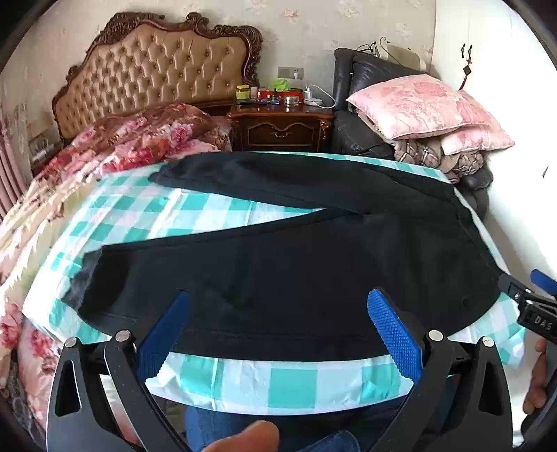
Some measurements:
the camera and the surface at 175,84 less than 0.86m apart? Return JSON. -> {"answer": false}
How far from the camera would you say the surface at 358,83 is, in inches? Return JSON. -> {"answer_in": 39.1}
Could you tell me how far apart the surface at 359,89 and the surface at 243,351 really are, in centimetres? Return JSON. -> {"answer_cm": 134.3}
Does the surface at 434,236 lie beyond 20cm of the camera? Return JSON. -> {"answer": true}
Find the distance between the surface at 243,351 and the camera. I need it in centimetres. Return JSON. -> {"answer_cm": 23.2}
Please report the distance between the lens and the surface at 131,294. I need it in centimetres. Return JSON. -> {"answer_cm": 27.5}
